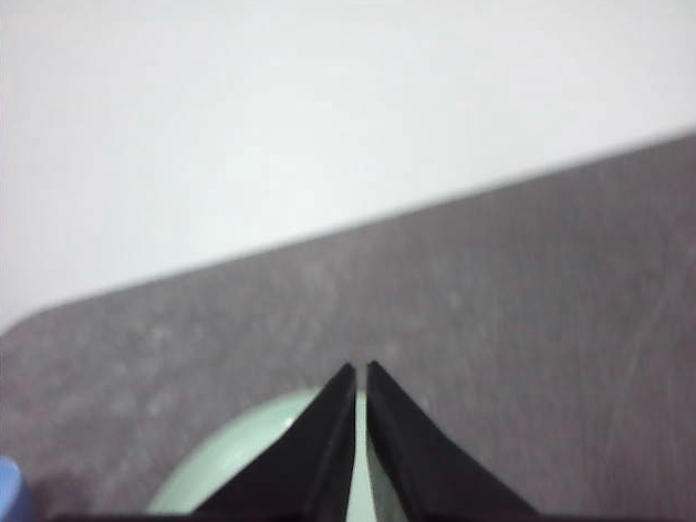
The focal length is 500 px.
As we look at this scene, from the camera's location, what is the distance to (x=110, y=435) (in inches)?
19.50

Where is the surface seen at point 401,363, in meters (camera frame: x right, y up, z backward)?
(0.046, -0.089, -0.433)

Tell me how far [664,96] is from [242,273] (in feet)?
1.984

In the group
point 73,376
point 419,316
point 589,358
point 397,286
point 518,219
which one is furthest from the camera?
point 73,376

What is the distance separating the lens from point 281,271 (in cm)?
70.7

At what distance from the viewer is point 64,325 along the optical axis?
2.674 ft

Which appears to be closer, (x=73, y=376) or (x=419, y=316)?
(x=419, y=316)

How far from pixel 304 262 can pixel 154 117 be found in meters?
0.296

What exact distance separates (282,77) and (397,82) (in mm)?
152

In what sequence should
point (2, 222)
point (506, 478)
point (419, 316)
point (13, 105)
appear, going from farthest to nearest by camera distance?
1. point (2, 222)
2. point (13, 105)
3. point (419, 316)
4. point (506, 478)

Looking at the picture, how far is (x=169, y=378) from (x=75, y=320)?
1.213 ft

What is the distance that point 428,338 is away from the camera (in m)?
0.449

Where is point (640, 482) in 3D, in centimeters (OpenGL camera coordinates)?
(15.9, -12.1, -26.9)

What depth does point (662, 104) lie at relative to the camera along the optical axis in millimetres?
609

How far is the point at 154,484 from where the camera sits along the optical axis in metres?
0.409

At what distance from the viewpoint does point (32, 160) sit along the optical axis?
2.536 feet

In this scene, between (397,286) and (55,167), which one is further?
(55,167)

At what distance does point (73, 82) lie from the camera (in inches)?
27.81

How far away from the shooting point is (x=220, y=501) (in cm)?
7.0

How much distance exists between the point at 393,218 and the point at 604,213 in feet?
0.946

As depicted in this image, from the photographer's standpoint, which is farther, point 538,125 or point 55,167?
point 55,167

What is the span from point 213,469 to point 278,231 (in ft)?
1.431

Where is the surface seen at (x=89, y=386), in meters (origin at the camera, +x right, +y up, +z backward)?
(-0.305, -0.148, -0.599)
